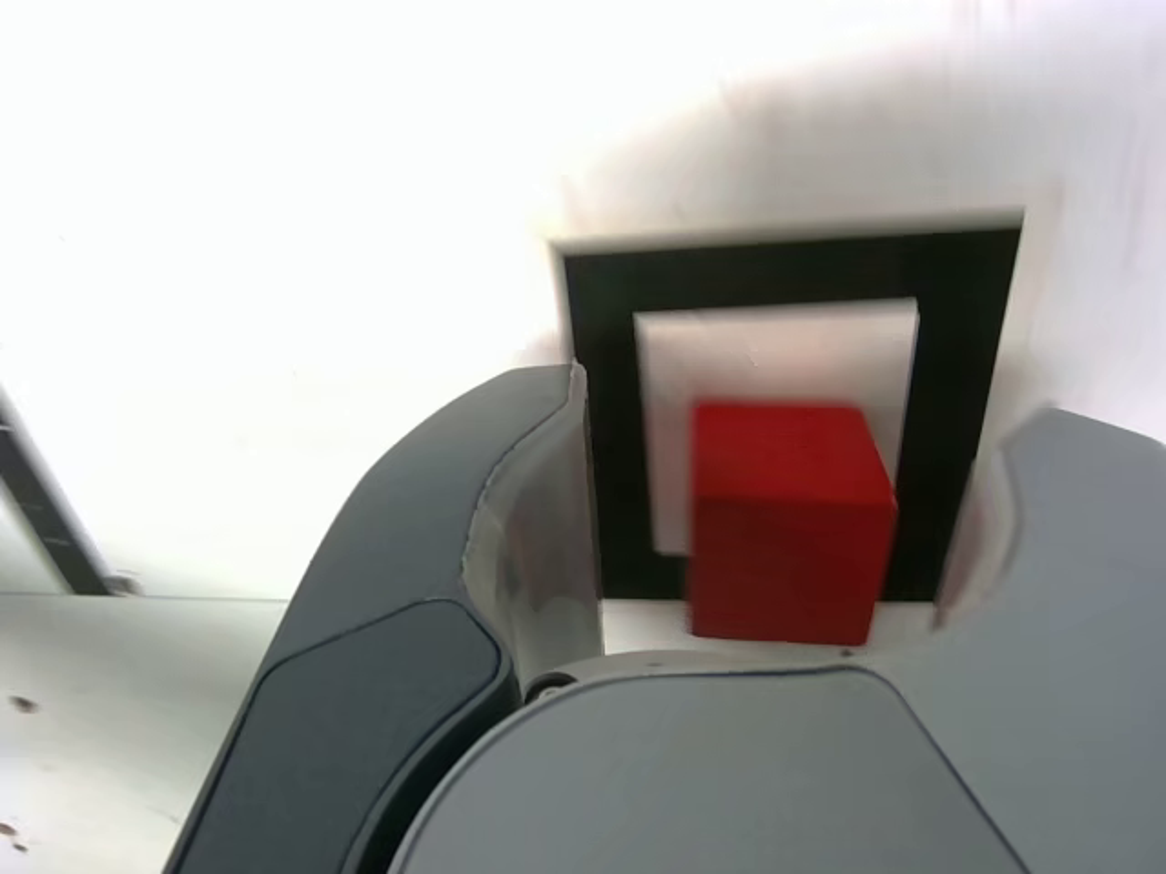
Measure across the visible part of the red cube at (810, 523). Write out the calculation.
True span ≈ 3.9 cm
Edges: (691, 519), (893, 527)
Apparent span = sqrt((893 - 691)^2 + (527 - 519)^2) = 202 px
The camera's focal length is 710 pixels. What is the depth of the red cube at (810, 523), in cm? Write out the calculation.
Distance from the camera = focal length * true span / apparent span = 710 * 3.9 / 202 = 13.7 cm
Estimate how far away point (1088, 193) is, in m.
0.139
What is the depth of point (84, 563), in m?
0.238
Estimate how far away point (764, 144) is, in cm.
14.3
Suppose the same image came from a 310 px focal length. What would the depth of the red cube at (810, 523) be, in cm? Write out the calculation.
Distance from the camera = focal length * true span / apparent span = 310 * 3.9 / 202 = 6.0 cm
